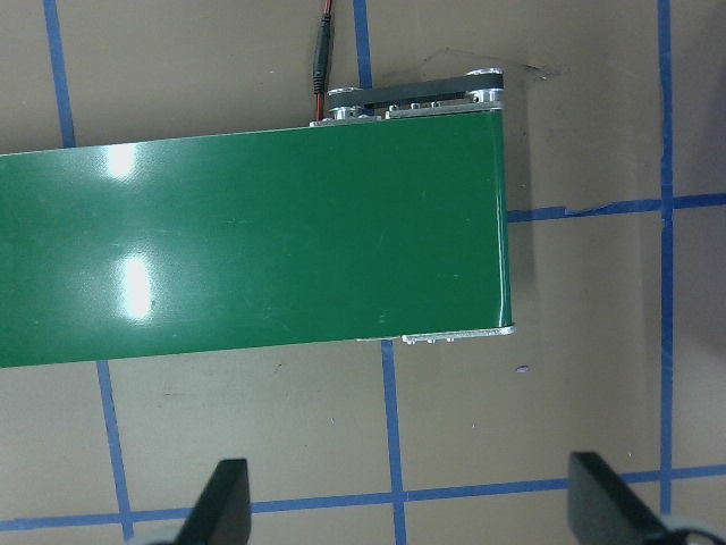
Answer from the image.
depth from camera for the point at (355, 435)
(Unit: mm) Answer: The point at (355, 435) appears at a camera distance of 459 mm.
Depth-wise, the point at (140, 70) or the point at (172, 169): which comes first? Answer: Of the point at (140, 70) and the point at (172, 169), the camera is closer to the point at (172, 169).
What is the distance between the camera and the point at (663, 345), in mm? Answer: From the lens, the point at (663, 345) is about 448 mm away.
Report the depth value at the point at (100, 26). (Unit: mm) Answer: The photo places the point at (100, 26) at a depth of 409 mm.
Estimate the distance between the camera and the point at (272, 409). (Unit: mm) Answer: The estimated depth of the point at (272, 409) from the camera is 455 mm.
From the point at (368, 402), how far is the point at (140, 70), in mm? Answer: The real-world distance between the point at (368, 402) and the point at (140, 70) is approximately 329 mm.
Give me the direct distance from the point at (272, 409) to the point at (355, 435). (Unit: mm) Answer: A straight line from the point at (272, 409) to the point at (355, 435) would be 76 mm long.
